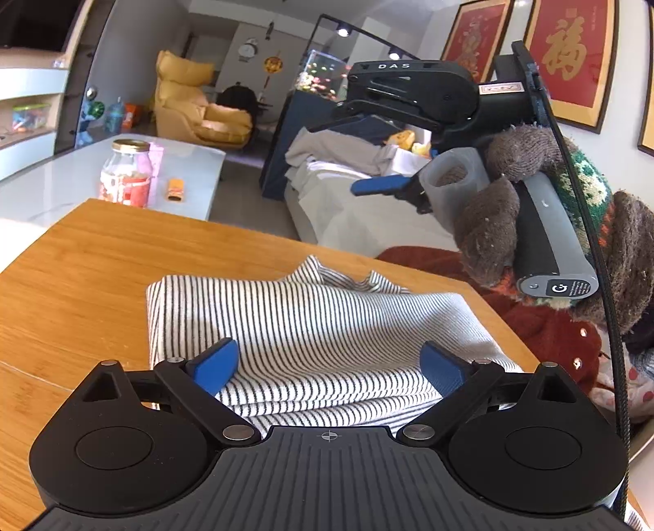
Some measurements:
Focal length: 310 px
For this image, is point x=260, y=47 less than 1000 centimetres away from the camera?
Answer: Yes
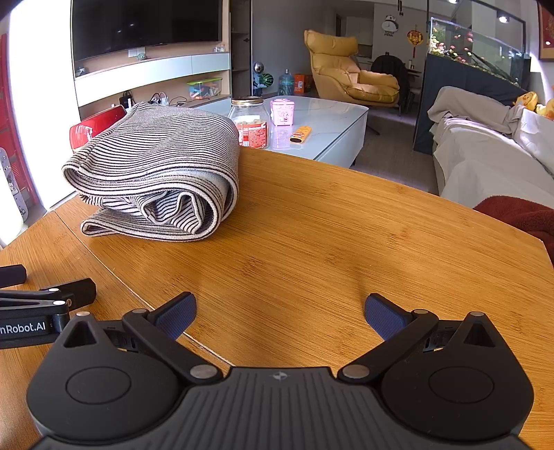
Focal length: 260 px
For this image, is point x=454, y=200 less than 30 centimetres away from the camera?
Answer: No
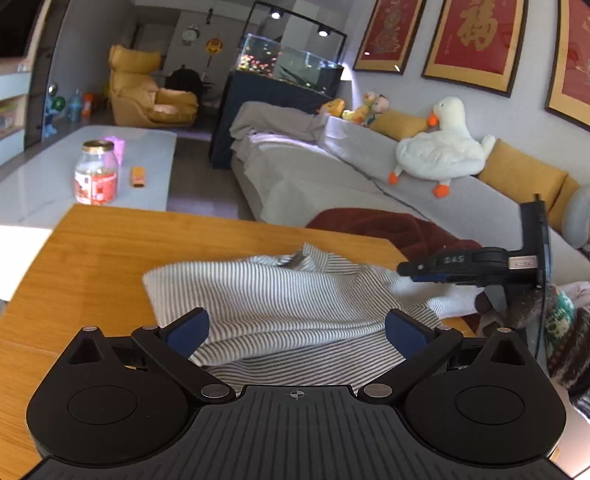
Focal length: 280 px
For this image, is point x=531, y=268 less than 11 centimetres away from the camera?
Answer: No
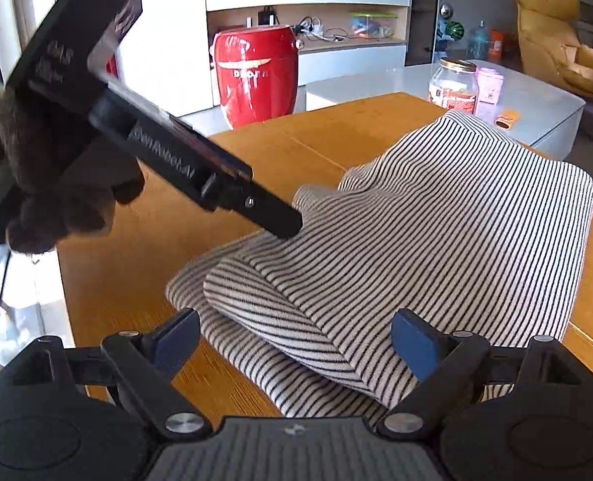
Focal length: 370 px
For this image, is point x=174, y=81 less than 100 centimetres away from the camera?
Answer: No
